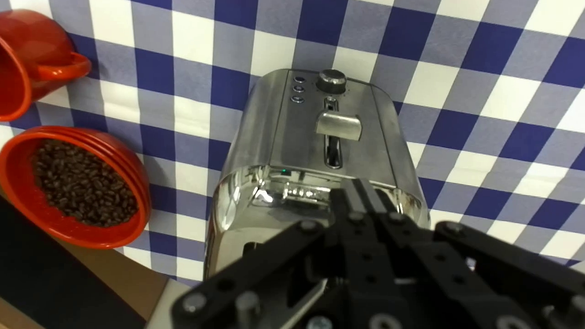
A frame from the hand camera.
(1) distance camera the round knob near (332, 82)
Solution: 28.7 cm
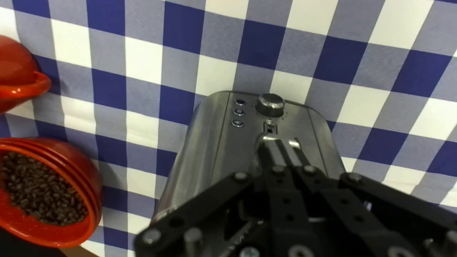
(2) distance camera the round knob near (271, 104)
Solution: 23.4 cm
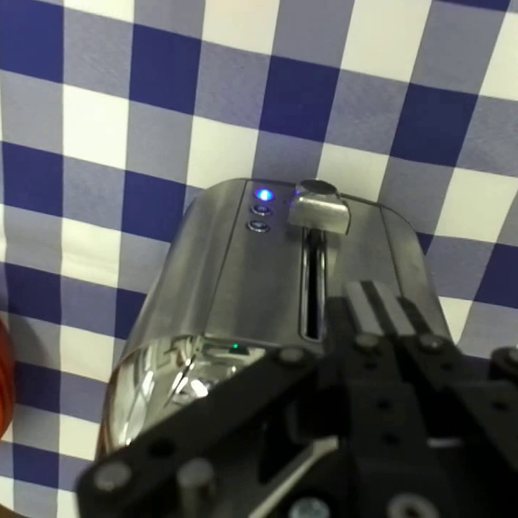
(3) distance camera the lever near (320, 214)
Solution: 27.1 cm
